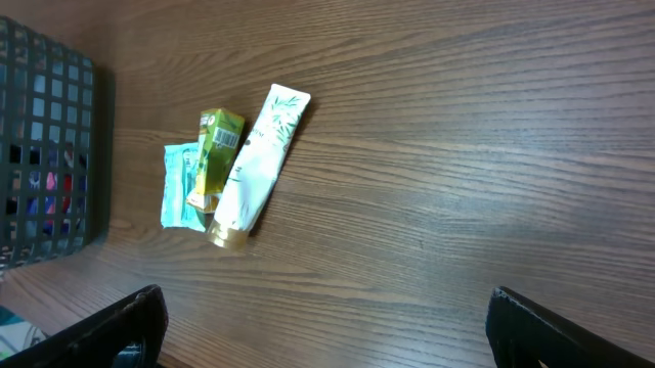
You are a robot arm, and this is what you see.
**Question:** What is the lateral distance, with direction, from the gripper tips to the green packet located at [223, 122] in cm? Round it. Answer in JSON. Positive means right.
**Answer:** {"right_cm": -13}

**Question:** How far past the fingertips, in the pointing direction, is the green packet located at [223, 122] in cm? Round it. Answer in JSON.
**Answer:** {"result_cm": 34}

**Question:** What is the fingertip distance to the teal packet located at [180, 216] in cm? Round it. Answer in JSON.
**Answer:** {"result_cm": 42}

